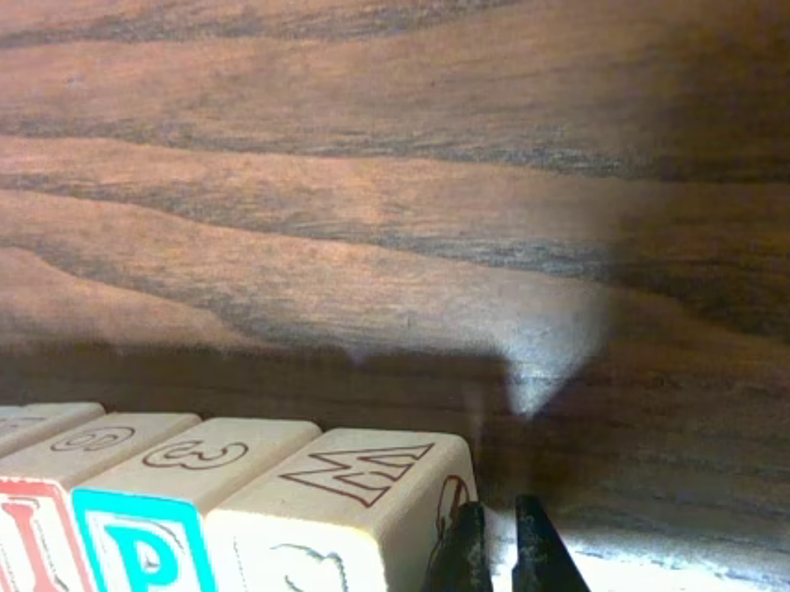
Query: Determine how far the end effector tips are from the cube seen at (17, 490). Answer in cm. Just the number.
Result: 7.8
